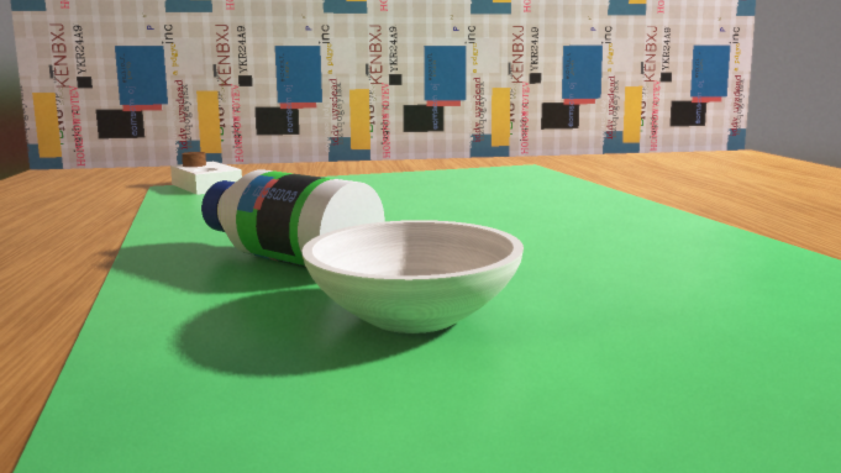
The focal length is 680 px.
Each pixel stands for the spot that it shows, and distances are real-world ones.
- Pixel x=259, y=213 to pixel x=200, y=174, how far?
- approximately 24.0 cm
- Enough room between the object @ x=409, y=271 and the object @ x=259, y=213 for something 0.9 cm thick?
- yes
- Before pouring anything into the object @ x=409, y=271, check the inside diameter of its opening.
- approximately 8.4 cm
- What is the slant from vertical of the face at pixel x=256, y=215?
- approximately 14 deg
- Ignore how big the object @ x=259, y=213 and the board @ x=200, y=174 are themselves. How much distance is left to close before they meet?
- approximately 16.9 cm
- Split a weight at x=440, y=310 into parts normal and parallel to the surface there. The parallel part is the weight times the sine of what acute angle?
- approximately 49 deg
